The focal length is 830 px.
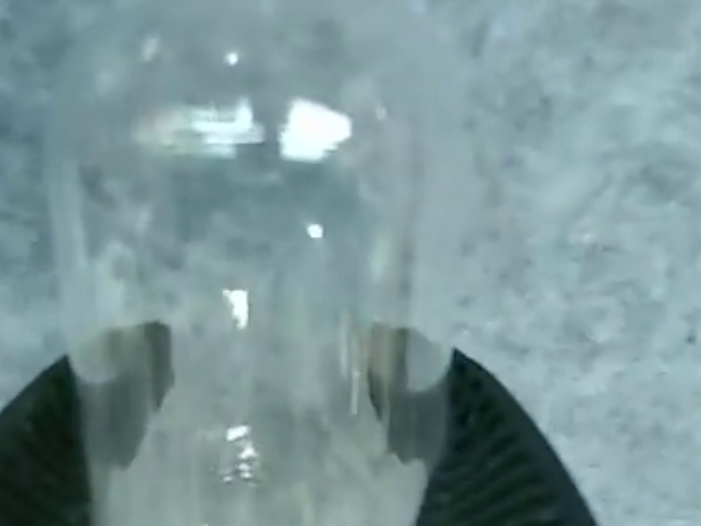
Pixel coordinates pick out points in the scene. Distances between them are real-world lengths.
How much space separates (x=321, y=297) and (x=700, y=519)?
81mm

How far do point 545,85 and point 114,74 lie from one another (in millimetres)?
57

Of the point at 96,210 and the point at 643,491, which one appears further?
the point at 643,491

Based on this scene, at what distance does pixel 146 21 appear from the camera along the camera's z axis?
0.333ft

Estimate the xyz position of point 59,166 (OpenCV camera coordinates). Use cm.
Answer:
(-4.1, -1.3, 11.3)

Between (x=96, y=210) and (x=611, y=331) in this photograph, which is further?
(x=611, y=331)

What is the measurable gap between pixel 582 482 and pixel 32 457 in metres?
0.092

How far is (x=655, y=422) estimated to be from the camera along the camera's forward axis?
0.140 m

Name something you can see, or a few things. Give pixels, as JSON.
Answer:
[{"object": "clear bottle", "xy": [236, 129]}]

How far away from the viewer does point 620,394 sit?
138 millimetres

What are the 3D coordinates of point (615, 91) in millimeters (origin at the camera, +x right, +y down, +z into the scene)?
(36, -23, 114)

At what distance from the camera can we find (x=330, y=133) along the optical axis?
107 mm

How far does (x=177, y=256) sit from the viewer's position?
4.50 inches

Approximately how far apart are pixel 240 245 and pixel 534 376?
53 mm

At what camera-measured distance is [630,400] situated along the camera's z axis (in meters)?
0.138

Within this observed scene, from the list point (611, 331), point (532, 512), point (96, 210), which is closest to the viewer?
point (532, 512)

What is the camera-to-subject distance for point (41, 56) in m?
0.108

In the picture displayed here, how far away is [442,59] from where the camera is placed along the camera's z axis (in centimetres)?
10.9
